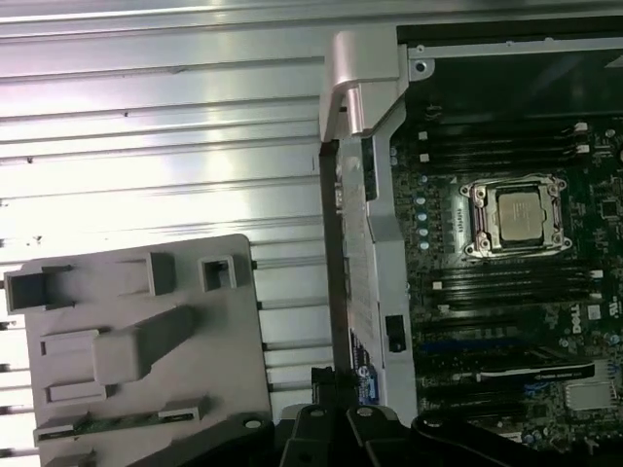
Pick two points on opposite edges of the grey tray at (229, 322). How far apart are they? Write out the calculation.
True size: about 21.7 cm
Edges: (30, 370), (261, 339)
Size in pixels = sqrt((261 - 30)^2 + (370 - 339)^2) = 233 px
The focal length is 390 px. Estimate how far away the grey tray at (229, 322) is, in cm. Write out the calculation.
Depth = focal length * true size / size in pixels = 390 * 21.7 / 233 = 36.3 cm
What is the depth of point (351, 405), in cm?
12.8
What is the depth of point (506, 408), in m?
0.35
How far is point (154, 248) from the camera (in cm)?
36.5
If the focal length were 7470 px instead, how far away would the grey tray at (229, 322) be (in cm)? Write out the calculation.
Depth = focal length * true size / size in pixels = 7470 * 21.7 / 233 = 695.7 cm
